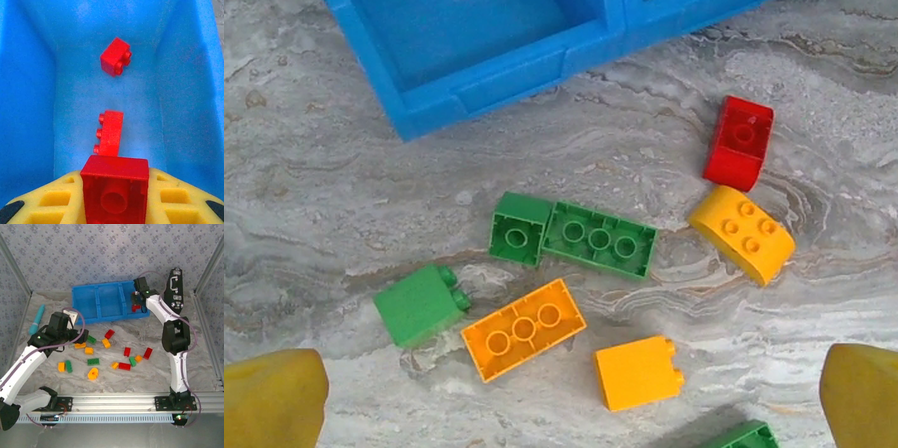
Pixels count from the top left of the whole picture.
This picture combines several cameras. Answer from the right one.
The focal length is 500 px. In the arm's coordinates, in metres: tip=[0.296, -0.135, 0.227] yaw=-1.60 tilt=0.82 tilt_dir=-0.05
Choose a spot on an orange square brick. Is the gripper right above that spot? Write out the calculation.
Orange square brick: at (638, 372)
Spot straight below the gripper: (561, 379)
Gap right in the picture ≈ 0.040 m
Gap up in the picture ≈ 0.004 m
Picture right, in the arm's axes = (cos(yaw), sin(yaw)) = (cos(-1.60), sin(-1.60)) = (-0.029, -1.000)
Picture up, in the arm's axes = (-sin(yaw), cos(yaw)) = (1.000, -0.029)
Move = gap right × picture right + gap up × picture up = 0.040 × (-0.029, -1.000) + 0.004 × (1.000, -0.029) = (0.003, -0.040) m
New position = tip + move = (0.296, -0.135) + (0.003, -0.040) = (0.299, -0.175) m
Distance to move = √(0.003² + (-0.040)²) = 0.040 m
Lined up (within 0.02 m)? 0.040 ≥ 0.02, so no
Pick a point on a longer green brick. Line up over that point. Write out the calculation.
Longer green brick: at (598, 240)
Spot straight below the gripper: (561, 379)
Gap right in the picture ≈ 0.022 m
Gap up in the picture ≈ 0.081 m
Picture right, in the arm's axes = (cos(yaw), sin(yaw)) = (cos(-1.60), sin(-1.60)) = (-0.029, -1.000)
Picture up, in the arm's axes = (-sin(yaw), cos(yaw)) = (1.000, -0.029)
Move = gap right × picture right + gap up × picture up = 0.022 × (-0.029, -1.000) + 0.081 × (1.000, -0.029) = (0.080, -0.024) m
New position = tip + move = (0.296, -0.135) + (0.080, -0.024) = (0.376, -0.159) m
Distance to move = √(0.080² + (-0.024)²) = 0.084 m
Lined up before moving (within 0.02 m)? 0.084 ≥ 0.02, so no
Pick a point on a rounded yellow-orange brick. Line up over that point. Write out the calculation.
Rounded yellow-orange brick: at (742, 235)
Spot straight below the gripper: (561, 379)
Gap right in the picture ≈ 0.109 m
Gap up in the picture ≈ 0.082 m
Picture right, in the arm's axes = (cos(yaw), sin(yaw)) = (cos(-1.60), sin(-1.60)) = (-0.029, -1.000)
Picture up, in the arm's axes = (-sin(yaw), cos(yaw)) = (1.000, -0.029)
Move = gap right × picture right + gap up × picture up = 0.109 × (-0.029, -1.000) + 0.082 × (1.000, -0.029) = (0.079, -0.111) m
New position = tip + move = (0.296, -0.135) + (0.079, -0.111) = (0.375, -0.246) m
Distance to move = √(0.079² + (-0.111)²) = 0.136 m
Lined up before moving (within 0.02 m)? 0.136 ≥ 0.02, so no
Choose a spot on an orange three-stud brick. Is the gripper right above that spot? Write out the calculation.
Orange three-stud brick: at (524, 328)
Spot straight below the gripper: (561, 379)
Gap right in the picture ≈ -0.022 m
Gap up in the picture ≈ 0.027 m
Picture right, in the arm's axes = (cos(yaw), sin(yaw)) = (cos(-1.60), sin(-1.60)) = (-0.029, -1.000)
Picture up, in the arm's axes = (-sin(yaw), cos(yaw)) = (1.000, -0.029)
Move = gap right × picture right + gap up × picture up = -0.022 × (-0.029, -1.000) + 0.027 × (1.000, -0.029) = (0.028, 0.021) m
New position = tip + move = (0.296, -0.135) + (0.028, 0.021) = (0.324, -0.114) m
Distance to move = √(0.028² + 0.021²) = 0.035 m
Lined up (within 0.02 m)? 0.035 ≥ 0.02, so no
